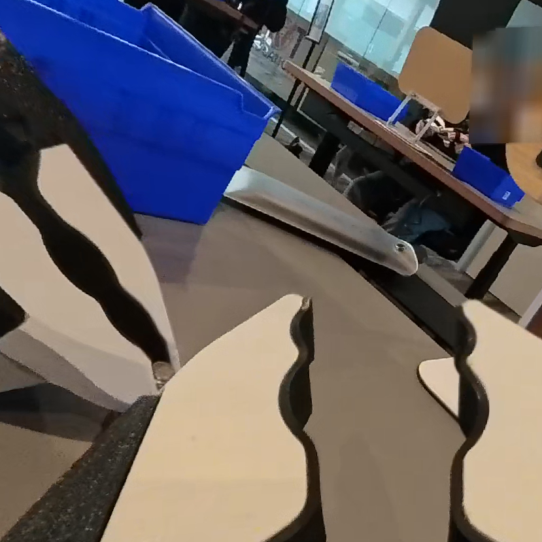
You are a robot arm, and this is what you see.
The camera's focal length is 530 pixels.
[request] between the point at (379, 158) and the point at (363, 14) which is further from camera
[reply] the point at (363, 14)
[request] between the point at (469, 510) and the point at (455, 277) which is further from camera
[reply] the point at (455, 277)
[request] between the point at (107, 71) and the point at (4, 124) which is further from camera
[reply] the point at (107, 71)
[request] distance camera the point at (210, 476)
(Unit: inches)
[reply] 3.0 in
